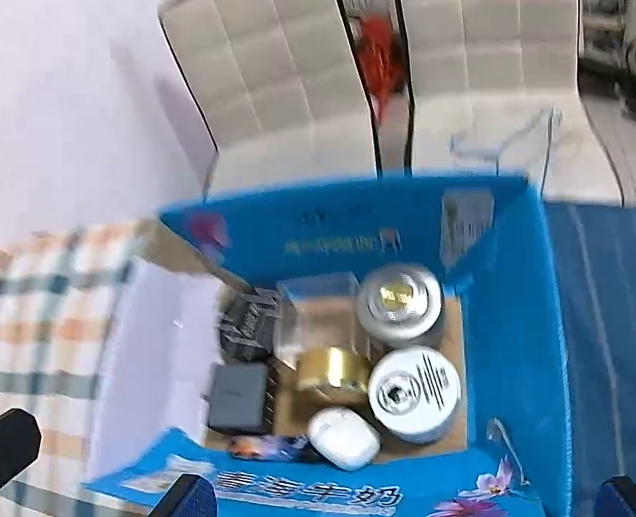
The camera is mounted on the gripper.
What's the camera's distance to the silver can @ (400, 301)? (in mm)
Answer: approx. 323 millimetres
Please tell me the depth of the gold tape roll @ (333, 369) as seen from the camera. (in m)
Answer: approx. 0.316 metres
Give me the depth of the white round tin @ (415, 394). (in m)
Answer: approx. 0.295 metres
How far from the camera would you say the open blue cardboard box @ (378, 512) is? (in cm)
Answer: approx. 23.4 centimetres
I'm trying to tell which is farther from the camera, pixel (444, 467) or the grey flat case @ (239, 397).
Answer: the grey flat case @ (239, 397)
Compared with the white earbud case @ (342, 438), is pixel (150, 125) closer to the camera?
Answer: no
